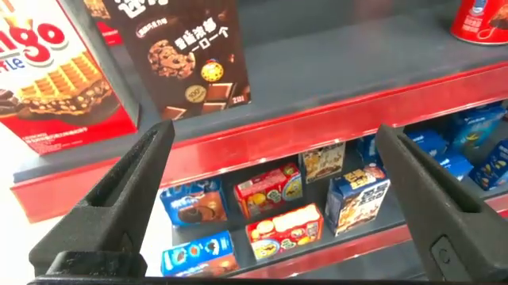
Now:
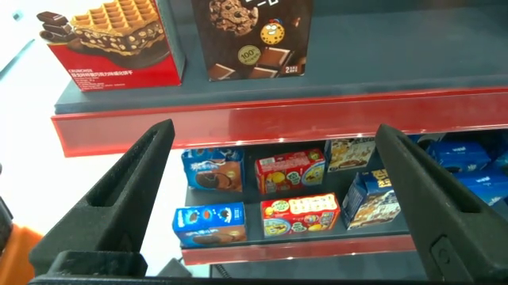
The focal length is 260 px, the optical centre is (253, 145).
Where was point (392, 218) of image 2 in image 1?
[374, 216]
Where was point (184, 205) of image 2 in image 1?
[171, 246]
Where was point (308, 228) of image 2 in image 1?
[297, 243]
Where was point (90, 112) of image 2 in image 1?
[50, 173]
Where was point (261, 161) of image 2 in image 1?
[239, 186]
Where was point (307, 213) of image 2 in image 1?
[292, 228]
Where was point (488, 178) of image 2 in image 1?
[448, 160]
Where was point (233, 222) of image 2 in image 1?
[222, 253]
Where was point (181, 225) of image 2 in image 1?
[169, 267]
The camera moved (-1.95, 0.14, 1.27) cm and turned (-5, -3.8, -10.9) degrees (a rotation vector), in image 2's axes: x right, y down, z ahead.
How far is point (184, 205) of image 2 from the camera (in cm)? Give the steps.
Match in image 1: (171, 246)
Lens distortion: small
Without the rotation = (171, 246) rotated by (5, 3.8, 10.9) degrees = (177, 204)
Disparity in x = 177 − 184 = -7 px, too small to triangulate
Estimated depth ≈ 54.8 cm
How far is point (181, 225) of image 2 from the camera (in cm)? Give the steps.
Match in image 1: (169, 267)
Lens distortion: small
Without the rotation = (169, 267) rotated by (5, 3.8, 10.9) degrees = (172, 223)
Disparity in x = 172 − 181 = -9 px, too small to triangulate
Estimated depth ≈ 44.5 cm
